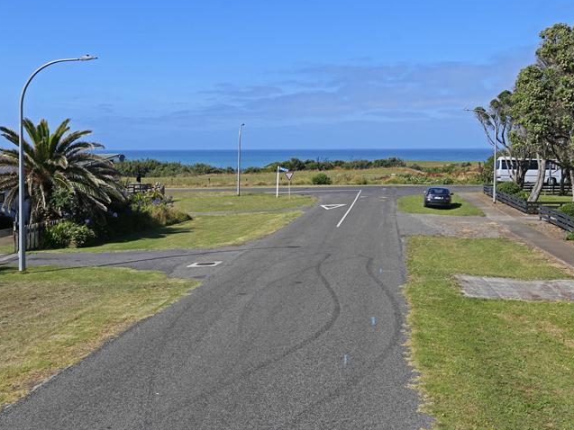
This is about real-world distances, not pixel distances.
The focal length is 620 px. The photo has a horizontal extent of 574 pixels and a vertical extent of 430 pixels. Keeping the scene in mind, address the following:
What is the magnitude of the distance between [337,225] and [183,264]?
13008mm

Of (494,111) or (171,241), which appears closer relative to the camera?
(171,241)

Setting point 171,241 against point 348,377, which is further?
point 171,241

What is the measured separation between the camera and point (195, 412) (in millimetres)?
8489

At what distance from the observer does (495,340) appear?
12060mm

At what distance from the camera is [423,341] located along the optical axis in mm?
11819

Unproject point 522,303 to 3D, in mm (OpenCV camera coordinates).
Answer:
(5963, 2251, 15598)

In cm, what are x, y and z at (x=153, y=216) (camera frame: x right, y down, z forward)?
(-781, 8, 3686)

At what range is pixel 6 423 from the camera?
8.31 meters

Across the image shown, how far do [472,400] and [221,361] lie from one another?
4.27 meters

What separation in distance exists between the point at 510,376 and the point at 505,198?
37.6 meters

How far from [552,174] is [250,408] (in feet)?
188

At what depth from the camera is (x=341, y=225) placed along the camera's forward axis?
3354cm

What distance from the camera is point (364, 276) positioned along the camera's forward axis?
18.9m

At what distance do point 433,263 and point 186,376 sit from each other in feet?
44.9

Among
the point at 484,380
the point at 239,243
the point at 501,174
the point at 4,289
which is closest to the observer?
the point at 484,380

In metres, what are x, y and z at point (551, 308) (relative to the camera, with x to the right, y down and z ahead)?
(6.50, 2.29, 15.07)

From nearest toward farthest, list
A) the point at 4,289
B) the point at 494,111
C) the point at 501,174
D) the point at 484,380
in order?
the point at 484,380, the point at 4,289, the point at 494,111, the point at 501,174

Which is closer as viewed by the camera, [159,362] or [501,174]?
[159,362]

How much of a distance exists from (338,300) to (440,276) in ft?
16.6

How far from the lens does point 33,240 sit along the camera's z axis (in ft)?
94.5

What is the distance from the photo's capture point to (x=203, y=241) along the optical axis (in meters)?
29.4

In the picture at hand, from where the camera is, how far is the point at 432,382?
31.1 ft
